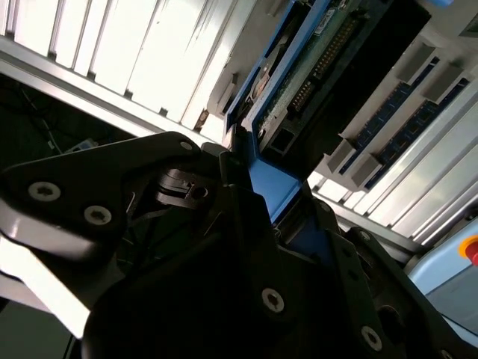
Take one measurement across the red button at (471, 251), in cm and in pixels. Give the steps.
Real size ≈ 2.2 cm
Endpoints: (471, 243), (471, 262)
Size in the image = 262 − 243 = 19 px
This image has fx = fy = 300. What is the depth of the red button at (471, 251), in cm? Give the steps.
Distance from the camera = focal length × real size ÷ size in the image = 300 × 2.2 ÷ 19 = 34.7 cm
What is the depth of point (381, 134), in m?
0.317
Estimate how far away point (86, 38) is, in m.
0.282
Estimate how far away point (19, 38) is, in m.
0.283
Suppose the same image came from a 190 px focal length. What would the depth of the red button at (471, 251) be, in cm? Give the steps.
Distance from the camera = focal length × real size ÷ size in the image = 190 × 2.2 ÷ 19 = 22.0 cm
